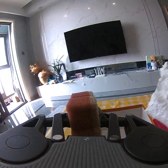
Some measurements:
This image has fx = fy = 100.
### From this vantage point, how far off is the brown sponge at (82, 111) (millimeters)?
91

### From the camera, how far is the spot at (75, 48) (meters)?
1.905

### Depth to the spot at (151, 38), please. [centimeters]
148.8

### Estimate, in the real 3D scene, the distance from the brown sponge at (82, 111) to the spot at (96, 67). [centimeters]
198.6

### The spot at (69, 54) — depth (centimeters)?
197.6

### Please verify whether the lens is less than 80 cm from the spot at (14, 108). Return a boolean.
false

